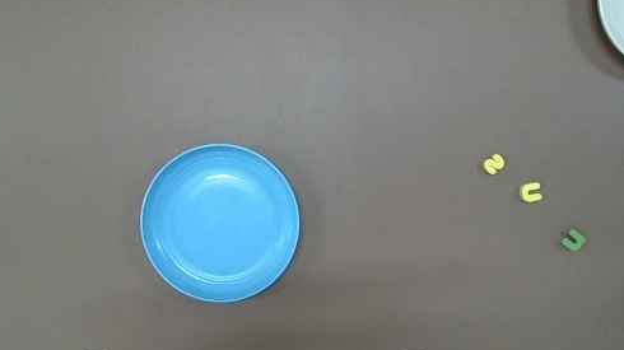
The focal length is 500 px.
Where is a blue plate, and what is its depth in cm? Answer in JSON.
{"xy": [218, 211], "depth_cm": 62.9}
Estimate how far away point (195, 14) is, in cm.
62.6
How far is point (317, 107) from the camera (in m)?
0.629
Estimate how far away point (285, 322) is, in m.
0.641
